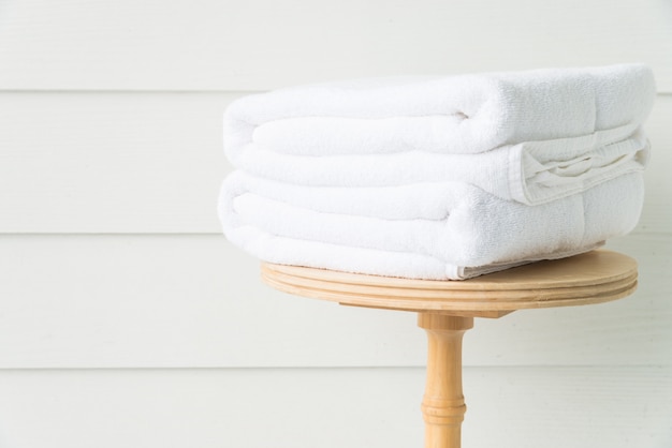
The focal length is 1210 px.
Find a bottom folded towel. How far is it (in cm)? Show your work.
Position in the image: (422, 237)
Edge pixels: (225, 227), (634, 224)
Apparent span = √((634 − 225)² + (227 − 224)²) = 409 px
Real span ≈ 35.8 cm
Depth = focal length × real span / apparent span = 1210 × 35.8 / 409 = 105.9 cm
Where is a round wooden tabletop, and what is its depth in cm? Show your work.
Position in the image: (473, 292)
Edge pixels: (271, 285), (634, 282)
Apparent span = √((634 − 271)² + (285 − 282)²) = 363 px
Real span ≈ 30.6 cm
Depth = focal length × real span / apparent span = 1210 × 30.6 / 363 = 102.0 cm
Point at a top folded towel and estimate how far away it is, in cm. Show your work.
Position in the image: (440, 113)
Edge pixels: (224, 129), (653, 96)
Apparent span = √((653 − 224)² + (129 − 96)²) = 430 px
Real span ≈ 37.2 cm
Depth = focal length × real span / apparent span = 1210 × 37.2 / 430 = 104.7 cm
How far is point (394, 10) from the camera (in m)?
1.396
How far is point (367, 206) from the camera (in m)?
1.057
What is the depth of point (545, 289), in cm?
99.9
